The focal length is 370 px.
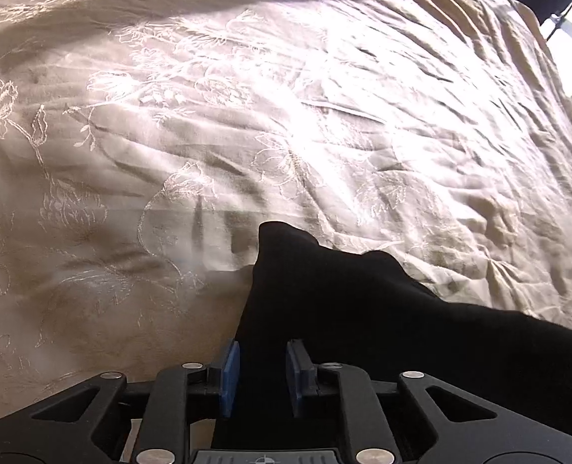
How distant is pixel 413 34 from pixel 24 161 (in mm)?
703

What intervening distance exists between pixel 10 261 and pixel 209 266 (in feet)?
0.478

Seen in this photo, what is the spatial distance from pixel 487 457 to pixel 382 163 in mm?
337

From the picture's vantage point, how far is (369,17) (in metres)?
0.625

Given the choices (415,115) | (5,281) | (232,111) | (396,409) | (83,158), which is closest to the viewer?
(396,409)

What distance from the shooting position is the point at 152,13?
411mm

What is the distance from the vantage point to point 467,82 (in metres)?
0.593

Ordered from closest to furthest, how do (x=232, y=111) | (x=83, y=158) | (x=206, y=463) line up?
(x=206, y=463)
(x=83, y=158)
(x=232, y=111)

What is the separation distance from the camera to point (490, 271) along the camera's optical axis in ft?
1.113

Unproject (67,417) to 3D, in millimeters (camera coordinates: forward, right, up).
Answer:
(69, -52, -44)

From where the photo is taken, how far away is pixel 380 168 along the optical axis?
1.179 feet

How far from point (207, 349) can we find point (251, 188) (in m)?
0.133

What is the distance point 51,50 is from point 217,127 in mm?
235

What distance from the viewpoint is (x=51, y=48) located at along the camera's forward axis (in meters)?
0.324

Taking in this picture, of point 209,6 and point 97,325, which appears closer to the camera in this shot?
point 97,325

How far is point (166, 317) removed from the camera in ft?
0.733

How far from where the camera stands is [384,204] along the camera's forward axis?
1.105 ft

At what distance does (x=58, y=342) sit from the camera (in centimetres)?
19.1

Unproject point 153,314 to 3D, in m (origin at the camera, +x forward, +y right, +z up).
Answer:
(0.221, -0.084, -0.052)

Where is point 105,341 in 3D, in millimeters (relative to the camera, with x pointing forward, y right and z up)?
(202, -112, -67)

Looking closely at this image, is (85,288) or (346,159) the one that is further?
(346,159)

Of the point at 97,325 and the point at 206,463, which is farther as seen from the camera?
the point at 97,325

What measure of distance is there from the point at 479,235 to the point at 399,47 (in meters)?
0.376
